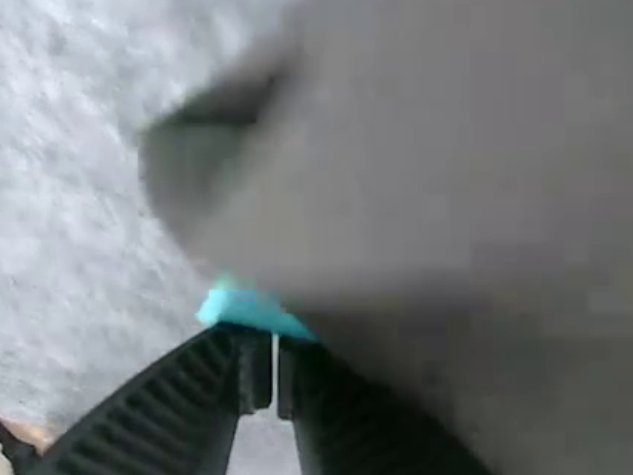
Which is the more faraway one, the spot at 61,199 or the spot at 255,155?
The spot at 61,199.

Which is the more faraway one, the spot at 80,244 or the spot at 171,79?
The spot at 80,244.

Which is the more faraway one, the spot at 61,49 or the spot at 117,198?
The spot at 117,198.

Please give distance of the spot at 61,49 from the spot at 150,140. Round it. Spell it out.
One inch.

From where this photo was taken, how far away is the spot at 150,140? Round it. Spell it out.
Five inches.

Measure the straight-line distance from the spot at 255,155 to the spot at 80,244. Round it. Spell it out.
Two inches.

